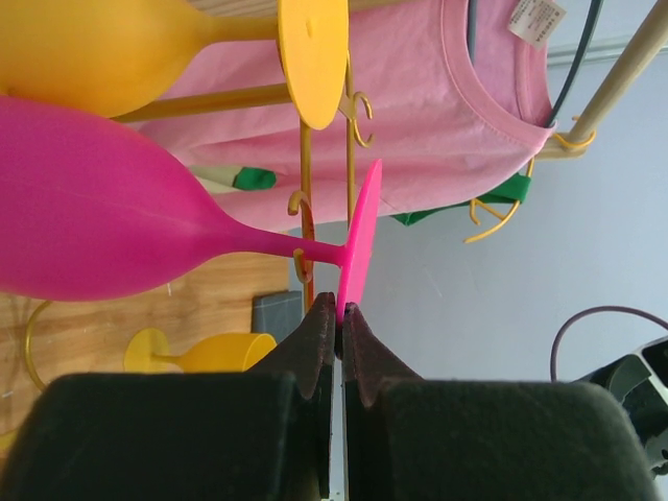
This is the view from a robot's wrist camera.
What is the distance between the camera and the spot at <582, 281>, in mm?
It's 761 millimeters away.
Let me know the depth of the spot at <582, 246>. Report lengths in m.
I'd estimate 0.762 meters.
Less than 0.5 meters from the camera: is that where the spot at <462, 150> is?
yes
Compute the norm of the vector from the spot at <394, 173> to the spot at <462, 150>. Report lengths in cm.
Best guess: 6.7 centimeters.
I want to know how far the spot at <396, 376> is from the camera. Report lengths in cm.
It's roughly 7.9 centimeters from the lens.
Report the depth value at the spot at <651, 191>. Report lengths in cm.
Close to 72.5 centimeters.
